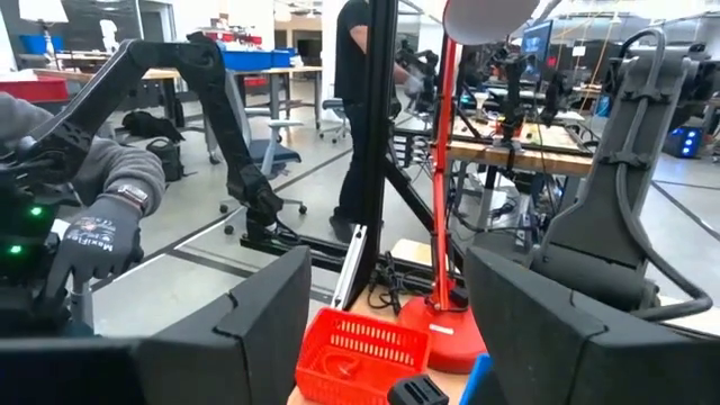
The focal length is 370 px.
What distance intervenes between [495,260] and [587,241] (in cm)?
22.5

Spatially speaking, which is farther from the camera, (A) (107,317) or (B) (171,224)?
(B) (171,224)

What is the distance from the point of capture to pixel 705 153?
4902mm

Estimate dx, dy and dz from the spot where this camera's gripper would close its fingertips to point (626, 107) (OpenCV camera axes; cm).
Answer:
(21.2, -9.6, 19.1)

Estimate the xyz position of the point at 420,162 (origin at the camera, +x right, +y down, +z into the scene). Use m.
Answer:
(0.345, -0.209, 2.026)

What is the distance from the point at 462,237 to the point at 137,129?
3118mm

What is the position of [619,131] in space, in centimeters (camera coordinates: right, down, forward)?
(21.4, -5.6, 29.6)

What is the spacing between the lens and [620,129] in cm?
29.6

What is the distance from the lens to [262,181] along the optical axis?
2.315ft

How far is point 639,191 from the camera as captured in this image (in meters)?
0.275

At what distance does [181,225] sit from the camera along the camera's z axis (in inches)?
104.83

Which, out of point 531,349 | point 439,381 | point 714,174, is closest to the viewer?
point 531,349

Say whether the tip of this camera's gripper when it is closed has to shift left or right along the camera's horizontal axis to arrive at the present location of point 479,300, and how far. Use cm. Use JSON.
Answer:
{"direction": "right", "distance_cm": 2.1}

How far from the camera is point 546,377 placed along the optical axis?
0.225 feet

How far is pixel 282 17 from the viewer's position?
5.076 meters

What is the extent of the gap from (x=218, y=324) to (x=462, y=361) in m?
0.477

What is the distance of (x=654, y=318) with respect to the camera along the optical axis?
9.17 inches

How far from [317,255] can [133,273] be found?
186.2cm

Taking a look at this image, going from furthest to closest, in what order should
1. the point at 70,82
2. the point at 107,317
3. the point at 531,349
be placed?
the point at 70,82
the point at 107,317
the point at 531,349

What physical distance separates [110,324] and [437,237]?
71.55 inches

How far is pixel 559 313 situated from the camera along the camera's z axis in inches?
2.57

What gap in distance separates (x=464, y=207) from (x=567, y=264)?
8.738 ft

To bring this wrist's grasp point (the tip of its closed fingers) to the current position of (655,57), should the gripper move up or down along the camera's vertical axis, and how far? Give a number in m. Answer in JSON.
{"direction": "up", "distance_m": 0.135}

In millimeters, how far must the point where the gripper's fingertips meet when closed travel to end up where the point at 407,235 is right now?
2555

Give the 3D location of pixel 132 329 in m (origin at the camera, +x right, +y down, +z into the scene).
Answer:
(-1.051, 0.601, 1.687)

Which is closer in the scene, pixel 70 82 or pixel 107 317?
pixel 107 317

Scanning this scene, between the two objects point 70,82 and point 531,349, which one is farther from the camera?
point 70,82
